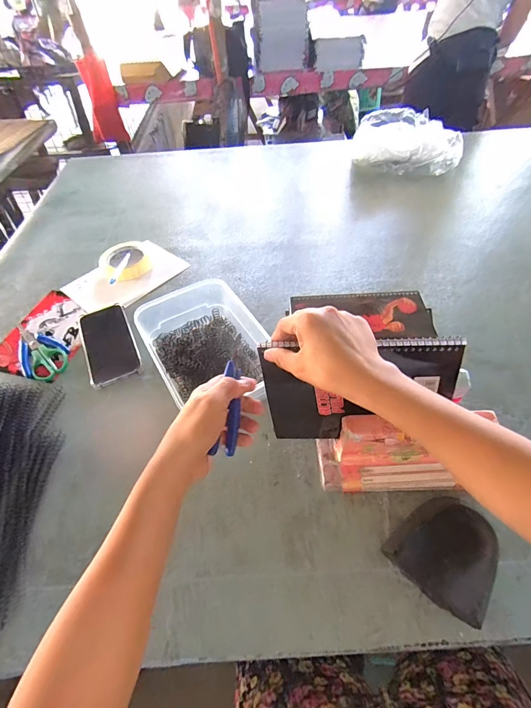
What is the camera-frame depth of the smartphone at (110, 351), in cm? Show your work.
Edge pixels: (96, 311), (117, 380)
True span across the line of sight ≈ 12.2 cm
Span in the image = sqrt((117 - 96)^2 + (380 - 311)^2) = 72 px
Focal length ≈ 360 px
Distance from the camera = focal length * true span / span in the image = 360 * 12.2 / 72 = 61.0 cm
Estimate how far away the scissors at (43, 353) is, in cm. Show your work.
Edge pixels: (20, 325), (53, 381)
True span across the line of sight ≈ 11.0 cm
Span in the image = sqrt((53 - 20)^2 + (381 - 325)^2) = 65 px
Distance from the camera = focal length * true span / span in the image = 360 * 11.0 / 65 = 60.9 cm
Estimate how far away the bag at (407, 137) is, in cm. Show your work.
Edge pixels: (353, 137), (463, 154)
True span across the line of sight ≈ 31.5 cm
Span in the image = sqrt((463 - 353)^2 + (154 - 137)^2) = 111 px
Distance from the camera = focal length * true span / span in the image = 360 * 31.5 / 111 = 102.2 cm
